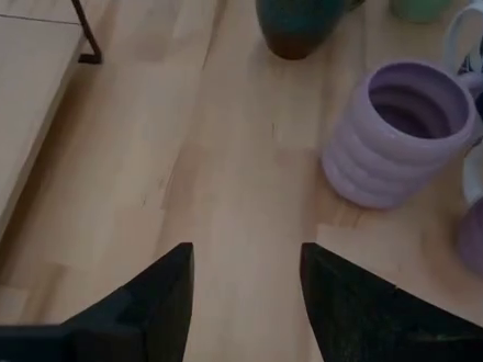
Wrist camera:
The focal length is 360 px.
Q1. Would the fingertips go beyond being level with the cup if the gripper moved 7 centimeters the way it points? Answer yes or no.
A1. No

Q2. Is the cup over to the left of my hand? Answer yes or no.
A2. No

